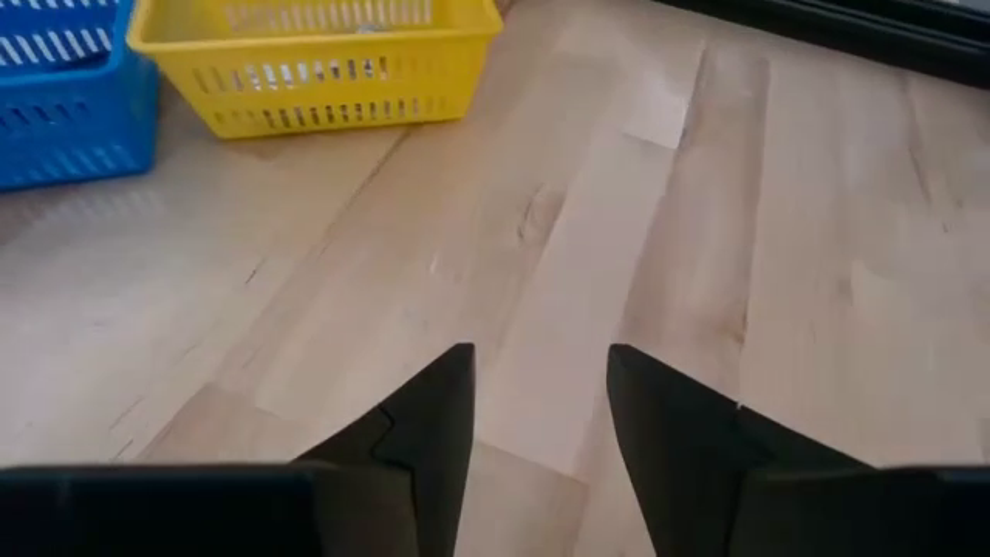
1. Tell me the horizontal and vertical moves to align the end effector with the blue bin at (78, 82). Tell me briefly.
Approximately 0.165 m to the left and 0.062 m up.
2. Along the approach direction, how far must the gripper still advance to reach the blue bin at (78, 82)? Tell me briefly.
Something like 0.098 m.
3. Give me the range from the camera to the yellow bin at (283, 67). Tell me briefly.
Looks like 0.215 m.
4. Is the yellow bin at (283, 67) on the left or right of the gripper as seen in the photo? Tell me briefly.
The answer is left.
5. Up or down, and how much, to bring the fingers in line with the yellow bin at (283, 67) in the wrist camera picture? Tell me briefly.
Jog 0.070 m up.
